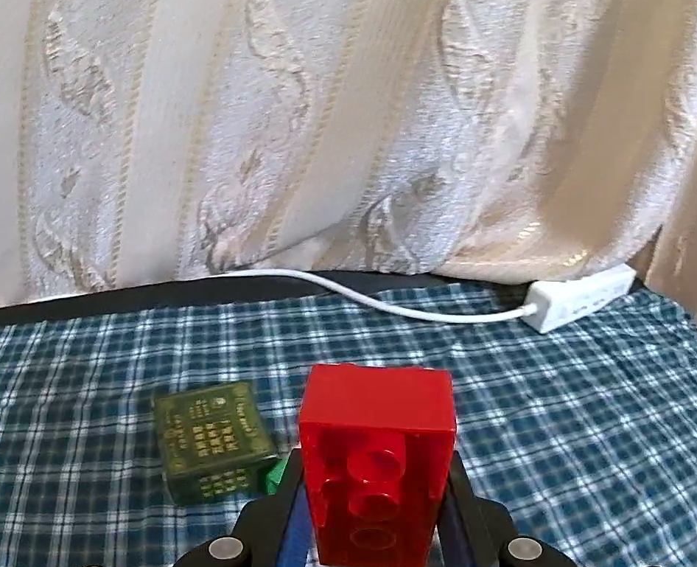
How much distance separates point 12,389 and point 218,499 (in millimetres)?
215

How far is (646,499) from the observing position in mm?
246

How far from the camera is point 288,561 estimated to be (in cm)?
7.3

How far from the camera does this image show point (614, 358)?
0.390 meters

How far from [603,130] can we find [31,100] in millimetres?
528

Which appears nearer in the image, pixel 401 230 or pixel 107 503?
pixel 107 503

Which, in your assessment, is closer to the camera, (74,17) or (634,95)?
(74,17)

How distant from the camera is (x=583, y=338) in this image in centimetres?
41.9

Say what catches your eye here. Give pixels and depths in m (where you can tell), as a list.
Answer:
- curtain (298, 65): 0.351 m
- dark green patterned block (211, 439): 0.244 m
- checked cloth (3, 471): 0.228 m
- white power strip (581, 294): 0.424 m
- red brick (376, 464): 0.089 m
- green brick (277, 476)

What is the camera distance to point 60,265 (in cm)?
39.3

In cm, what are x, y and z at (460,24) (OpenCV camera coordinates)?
(7.6, -18.8, 28.1)

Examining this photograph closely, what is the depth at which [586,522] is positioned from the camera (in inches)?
9.25

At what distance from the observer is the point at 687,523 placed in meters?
0.223

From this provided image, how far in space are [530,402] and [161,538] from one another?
28.2 centimetres

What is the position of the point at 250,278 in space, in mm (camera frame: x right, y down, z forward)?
(-99, -6, 452)

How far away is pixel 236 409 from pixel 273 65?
270 millimetres

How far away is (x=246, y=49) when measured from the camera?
0.331m

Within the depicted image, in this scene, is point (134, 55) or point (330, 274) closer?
point (134, 55)
